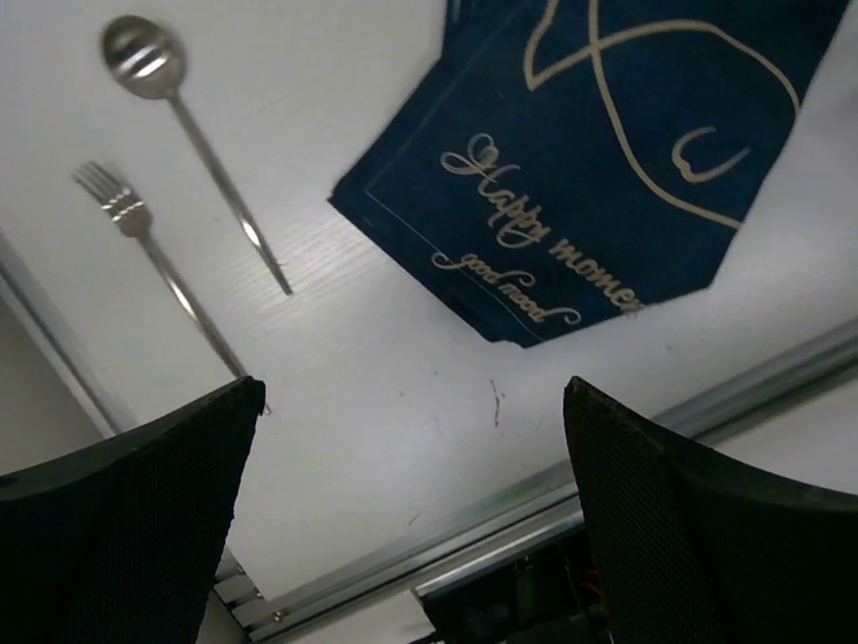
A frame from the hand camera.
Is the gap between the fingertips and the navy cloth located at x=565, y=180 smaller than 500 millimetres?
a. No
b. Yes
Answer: b
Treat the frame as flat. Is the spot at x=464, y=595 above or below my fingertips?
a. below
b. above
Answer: a
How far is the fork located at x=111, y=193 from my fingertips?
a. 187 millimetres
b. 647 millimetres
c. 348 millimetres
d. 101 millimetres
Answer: c
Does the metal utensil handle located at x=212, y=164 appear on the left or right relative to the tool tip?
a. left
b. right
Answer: a
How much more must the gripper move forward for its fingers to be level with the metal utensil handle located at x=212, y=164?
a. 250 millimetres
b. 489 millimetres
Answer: a
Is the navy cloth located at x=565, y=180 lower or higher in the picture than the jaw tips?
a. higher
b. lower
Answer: a
